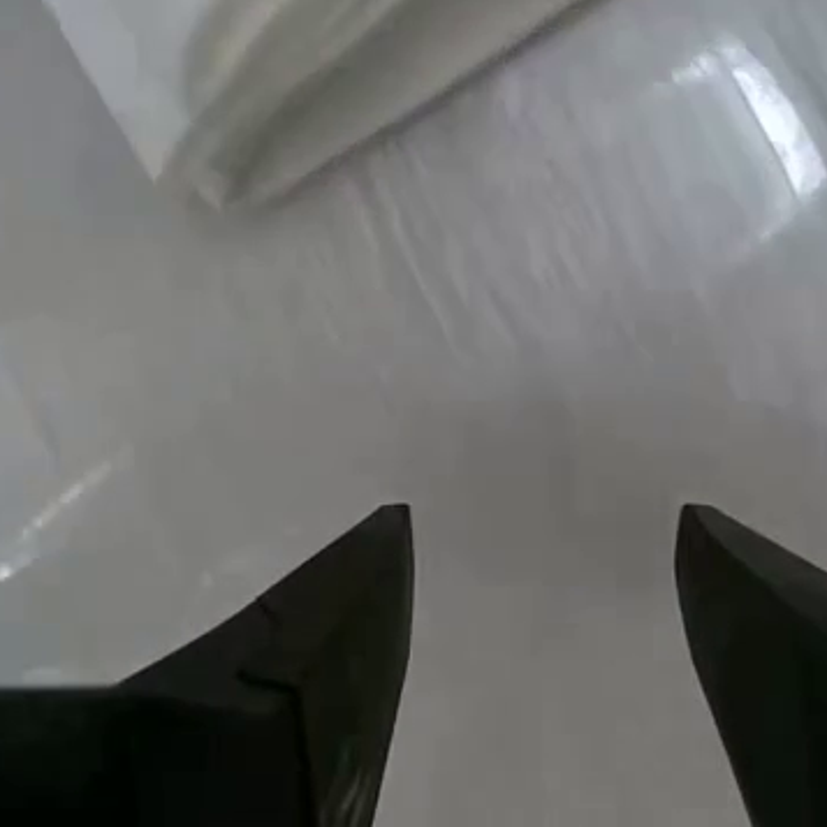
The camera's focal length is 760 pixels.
Depth aside, aligning with the white garment near (x=249, y=82) needs a move of 56 millimetres to the left and 65 millimetres up.
